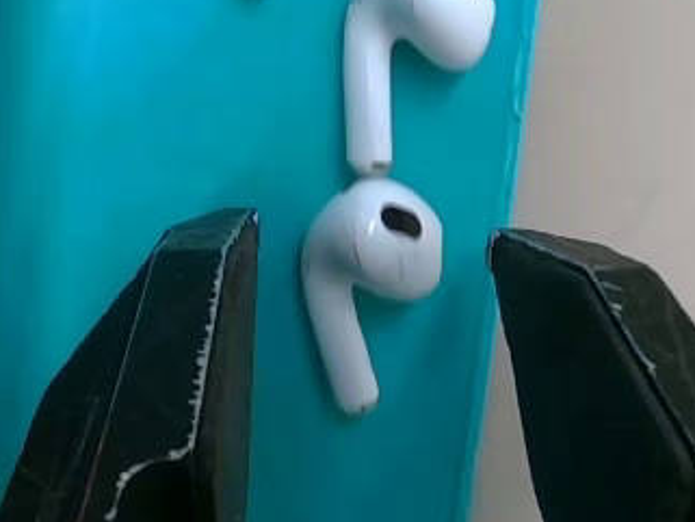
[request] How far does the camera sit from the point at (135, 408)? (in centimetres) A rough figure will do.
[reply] 6 cm, roughly.
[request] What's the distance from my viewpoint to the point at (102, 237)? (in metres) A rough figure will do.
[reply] Depth: 0.11 m.
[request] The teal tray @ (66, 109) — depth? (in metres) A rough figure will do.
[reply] Roughly 0.11 m.
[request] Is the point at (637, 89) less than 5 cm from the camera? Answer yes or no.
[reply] No.
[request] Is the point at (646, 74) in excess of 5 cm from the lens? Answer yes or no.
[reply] Yes.
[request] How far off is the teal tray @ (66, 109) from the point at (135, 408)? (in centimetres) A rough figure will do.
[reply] Roughly 5 cm in a straight line.
